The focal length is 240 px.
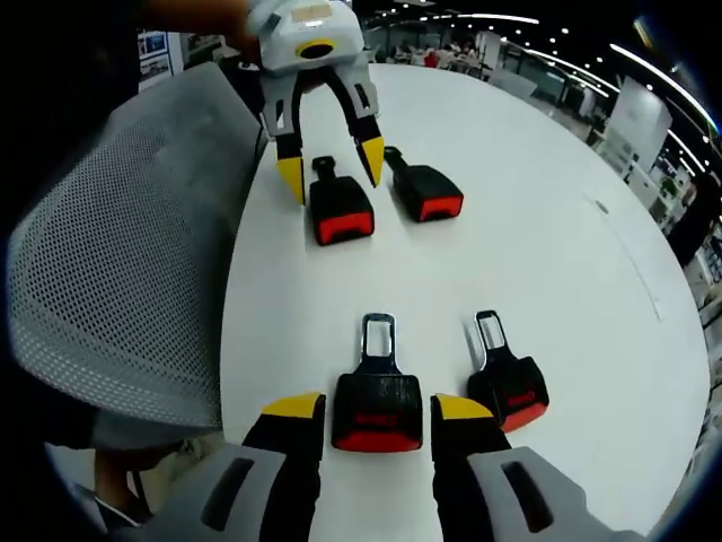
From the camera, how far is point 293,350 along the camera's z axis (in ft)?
0.527

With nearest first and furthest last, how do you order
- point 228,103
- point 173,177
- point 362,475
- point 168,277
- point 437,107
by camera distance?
point 362,475 → point 168,277 → point 173,177 → point 228,103 → point 437,107

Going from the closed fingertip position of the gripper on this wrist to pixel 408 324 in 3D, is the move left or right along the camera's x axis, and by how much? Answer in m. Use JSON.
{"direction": "right", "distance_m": 0.026}

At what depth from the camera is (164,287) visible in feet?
0.481

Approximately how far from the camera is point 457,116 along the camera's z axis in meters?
0.441

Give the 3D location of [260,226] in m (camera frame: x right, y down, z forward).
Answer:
(-0.111, -0.055, 0.225)

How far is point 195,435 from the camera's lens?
4.64 inches

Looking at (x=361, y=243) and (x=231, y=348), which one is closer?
(x=231, y=348)

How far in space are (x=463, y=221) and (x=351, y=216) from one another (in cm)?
12.2

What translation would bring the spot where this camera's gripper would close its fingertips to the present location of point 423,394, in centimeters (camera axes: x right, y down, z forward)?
(3.3, 1.6, 2.1)

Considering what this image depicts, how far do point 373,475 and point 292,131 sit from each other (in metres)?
0.270

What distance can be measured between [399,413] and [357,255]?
0.133m

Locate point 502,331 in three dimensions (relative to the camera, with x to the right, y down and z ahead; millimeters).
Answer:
(102, 39, 159)

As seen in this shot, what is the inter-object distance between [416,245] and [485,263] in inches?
2.70

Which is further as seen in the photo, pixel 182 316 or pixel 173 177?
pixel 173 177

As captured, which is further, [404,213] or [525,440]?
[404,213]

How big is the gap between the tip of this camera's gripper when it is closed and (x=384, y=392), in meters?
0.006

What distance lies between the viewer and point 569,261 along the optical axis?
0.711 ft

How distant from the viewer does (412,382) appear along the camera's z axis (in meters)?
0.132

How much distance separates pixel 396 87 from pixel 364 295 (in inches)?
29.45

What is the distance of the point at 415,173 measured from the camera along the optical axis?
229 mm

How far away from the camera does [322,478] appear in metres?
0.114

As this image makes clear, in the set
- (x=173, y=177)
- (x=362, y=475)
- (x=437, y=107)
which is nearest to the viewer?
(x=362, y=475)

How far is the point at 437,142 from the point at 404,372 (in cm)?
35.4

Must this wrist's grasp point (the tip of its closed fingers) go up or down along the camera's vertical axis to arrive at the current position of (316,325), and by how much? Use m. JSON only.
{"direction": "up", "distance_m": 0.028}

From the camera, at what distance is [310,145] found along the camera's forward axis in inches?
12.65

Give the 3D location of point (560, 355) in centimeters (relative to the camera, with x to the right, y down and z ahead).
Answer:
(17.4, 6.8, 15.8)
